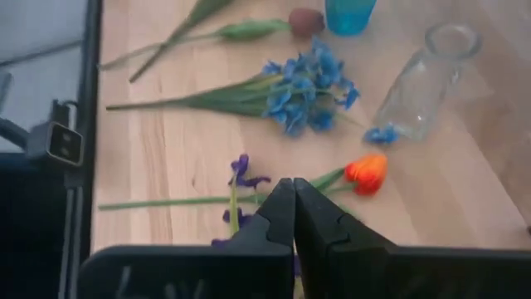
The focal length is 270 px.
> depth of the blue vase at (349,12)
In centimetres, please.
It's about 32.0 centimetres away.
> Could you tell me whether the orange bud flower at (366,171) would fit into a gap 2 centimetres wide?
no
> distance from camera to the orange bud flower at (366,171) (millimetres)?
That's 244 millimetres.
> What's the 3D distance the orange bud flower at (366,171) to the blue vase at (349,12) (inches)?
Straight line: 7.8 inches.
